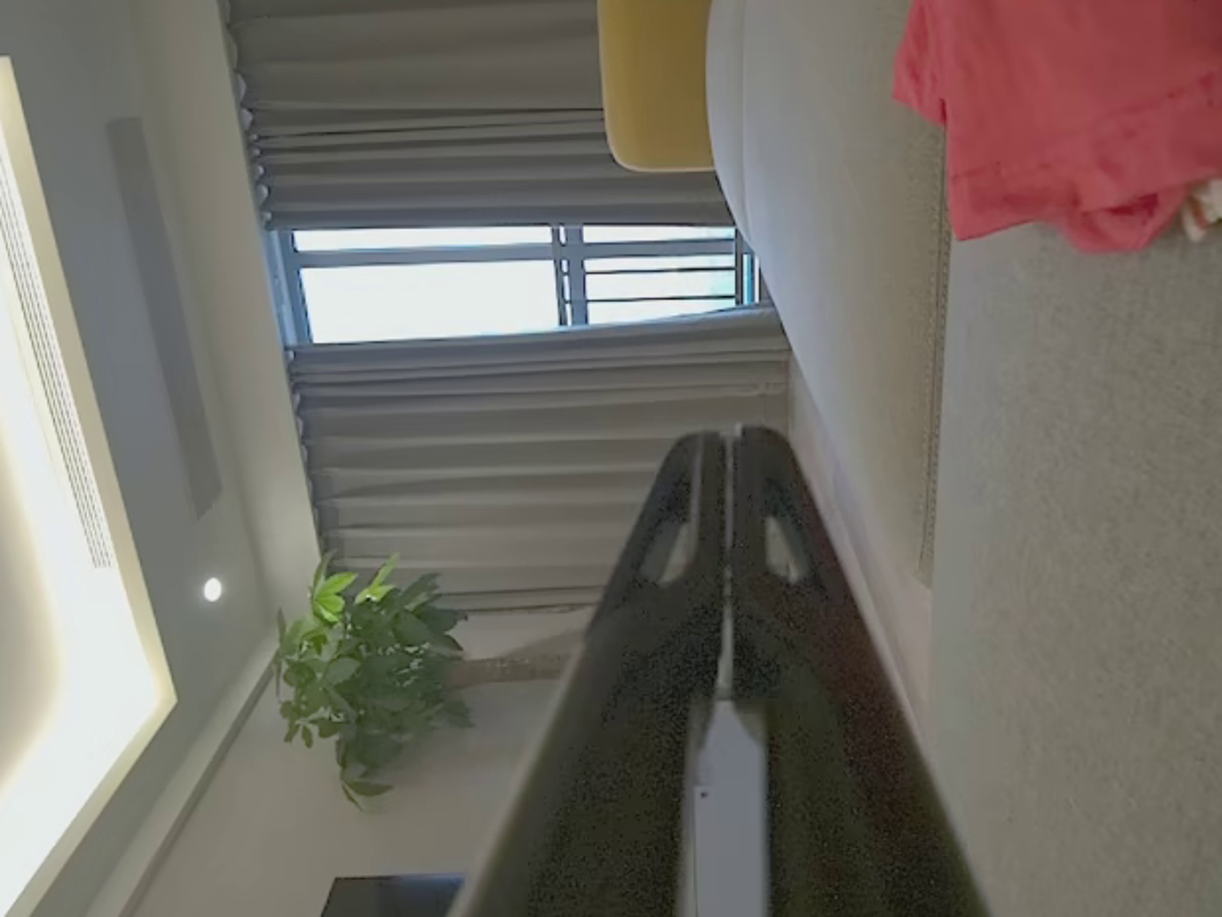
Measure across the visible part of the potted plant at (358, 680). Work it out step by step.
Physical size ≈ 60.1 cm
Edges: (279, 688), (452, 671)
Apparent size = √((452 - 279)² + (688 - 671)²) = 174 px
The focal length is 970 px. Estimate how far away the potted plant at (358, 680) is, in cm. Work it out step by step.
Distance = focal length · physical size / apparent size = 970 · 60.1 / 174 = 335.0 cm
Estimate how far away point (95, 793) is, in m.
2.784
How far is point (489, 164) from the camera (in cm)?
373.2
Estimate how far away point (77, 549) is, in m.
2.716
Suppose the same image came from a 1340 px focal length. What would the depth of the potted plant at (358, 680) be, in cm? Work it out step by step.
Distance = focal length · physical size / apparent size = 1340 · 60.1 / 174 = 462.8 cm
